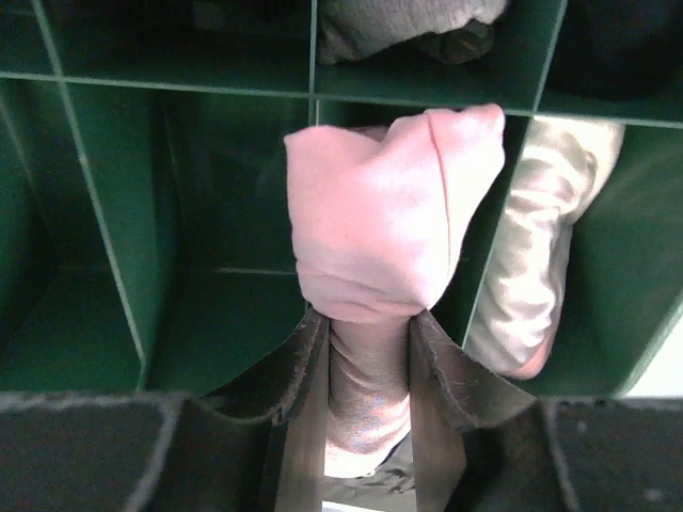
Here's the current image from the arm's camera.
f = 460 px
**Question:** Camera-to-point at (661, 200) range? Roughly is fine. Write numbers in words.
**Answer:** Fourteen centimetres

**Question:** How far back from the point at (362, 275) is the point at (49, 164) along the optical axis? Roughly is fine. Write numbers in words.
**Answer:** Eight centimetres

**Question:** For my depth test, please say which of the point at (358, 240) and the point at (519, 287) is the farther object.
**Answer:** The point at (519, 287)

